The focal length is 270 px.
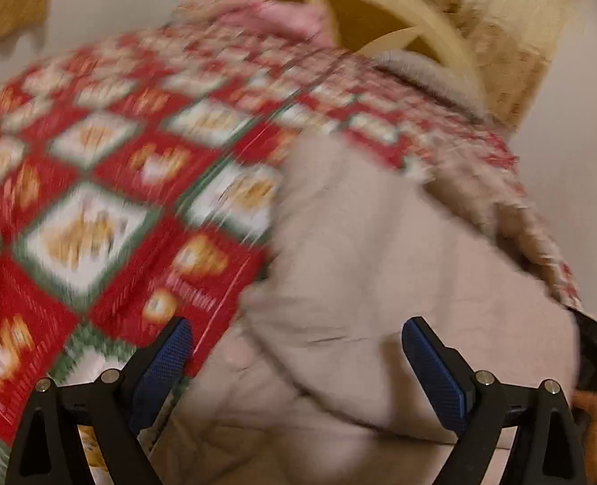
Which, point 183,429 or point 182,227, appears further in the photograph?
point 182,227

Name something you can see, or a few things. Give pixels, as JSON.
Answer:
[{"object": "jacket", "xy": [382, 269]}]

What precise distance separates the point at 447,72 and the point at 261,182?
1.288 metres

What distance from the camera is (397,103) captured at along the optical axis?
2.027 ft

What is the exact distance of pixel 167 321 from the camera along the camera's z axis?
12.7cm

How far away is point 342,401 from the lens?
9.6 centimetres

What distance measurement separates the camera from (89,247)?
135 millimetres

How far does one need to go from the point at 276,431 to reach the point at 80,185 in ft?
0.696

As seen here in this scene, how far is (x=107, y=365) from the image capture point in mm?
101

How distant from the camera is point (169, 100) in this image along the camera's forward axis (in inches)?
10.78

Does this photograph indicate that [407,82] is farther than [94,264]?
Yes

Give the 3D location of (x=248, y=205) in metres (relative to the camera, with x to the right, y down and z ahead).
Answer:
(-0.037, -0.027, 0.199)

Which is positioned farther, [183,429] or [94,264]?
[94,264]

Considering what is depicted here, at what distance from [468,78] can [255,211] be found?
1629mm

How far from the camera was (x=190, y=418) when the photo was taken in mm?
93

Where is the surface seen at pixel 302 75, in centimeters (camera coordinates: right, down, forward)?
(1.0, -36.1, 51.4)

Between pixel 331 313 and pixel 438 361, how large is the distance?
0.050 metres

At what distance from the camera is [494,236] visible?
23.0 centimetres
